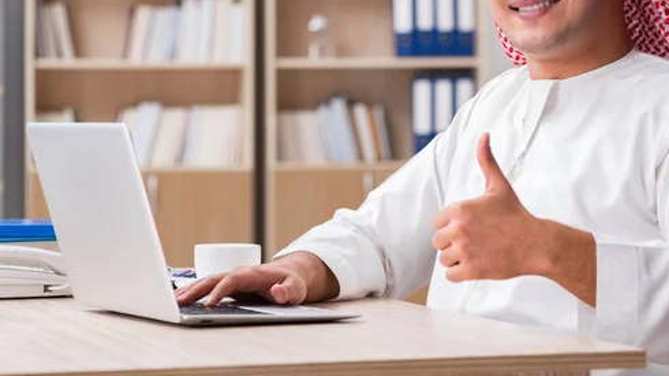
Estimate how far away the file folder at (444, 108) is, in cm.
523.8
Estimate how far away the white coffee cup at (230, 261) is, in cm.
203.9
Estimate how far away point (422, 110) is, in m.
5.23
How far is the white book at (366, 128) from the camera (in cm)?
527.3
